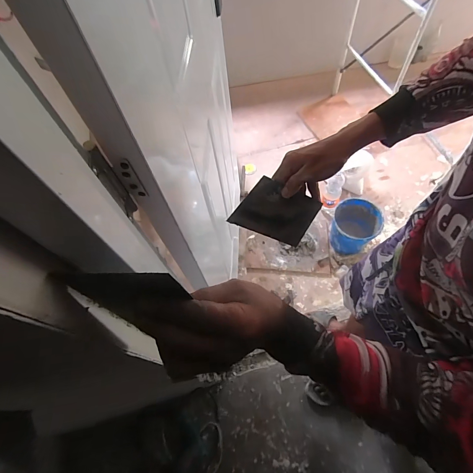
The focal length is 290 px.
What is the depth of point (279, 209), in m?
0.49
